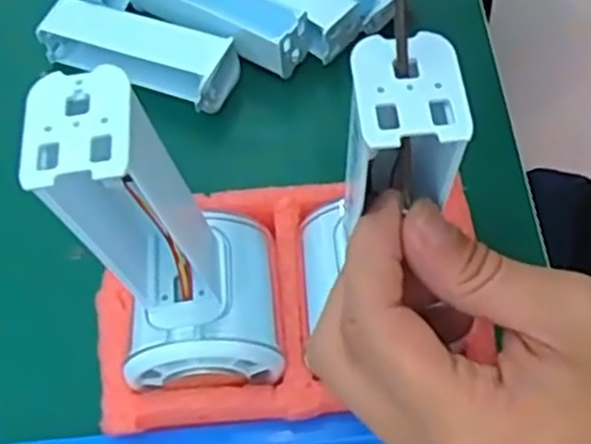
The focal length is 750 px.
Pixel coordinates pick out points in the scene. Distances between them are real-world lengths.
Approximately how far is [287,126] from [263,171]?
2.7 cm

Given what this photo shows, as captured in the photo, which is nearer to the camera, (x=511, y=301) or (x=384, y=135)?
(x=384, y=135)

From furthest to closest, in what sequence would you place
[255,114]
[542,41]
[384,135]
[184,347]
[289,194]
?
[542,41], [255,114], [289,194], [184,347], [384,135]

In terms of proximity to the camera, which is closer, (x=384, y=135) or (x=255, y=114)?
(x=384, y=135)

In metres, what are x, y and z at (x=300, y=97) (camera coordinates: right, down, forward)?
(0.003, -0.065, 0.391)

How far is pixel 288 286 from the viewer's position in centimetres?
28.7

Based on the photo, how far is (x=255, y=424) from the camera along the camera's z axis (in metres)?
0.280

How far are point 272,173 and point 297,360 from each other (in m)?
0.130

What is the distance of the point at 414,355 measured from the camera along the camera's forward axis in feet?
0.607

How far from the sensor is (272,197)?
0.307m

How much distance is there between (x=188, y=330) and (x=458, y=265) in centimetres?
9.8

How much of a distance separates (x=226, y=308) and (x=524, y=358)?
0.104 m

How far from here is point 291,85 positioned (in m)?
0.394

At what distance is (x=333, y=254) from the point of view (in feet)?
0.899

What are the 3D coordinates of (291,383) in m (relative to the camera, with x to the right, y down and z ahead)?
(-0.002, 0.057, 0.268)

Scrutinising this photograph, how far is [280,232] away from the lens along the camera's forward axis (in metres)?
0.301

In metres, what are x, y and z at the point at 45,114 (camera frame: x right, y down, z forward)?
(-0.060, -0.026, 0.179)

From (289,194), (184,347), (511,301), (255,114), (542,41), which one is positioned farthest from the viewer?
(542,41)

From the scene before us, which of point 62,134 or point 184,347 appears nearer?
point 62,134

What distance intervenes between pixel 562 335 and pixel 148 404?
0.480ft

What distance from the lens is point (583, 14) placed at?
1.750ft

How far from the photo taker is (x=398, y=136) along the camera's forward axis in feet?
0.560

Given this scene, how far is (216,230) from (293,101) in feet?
0.452
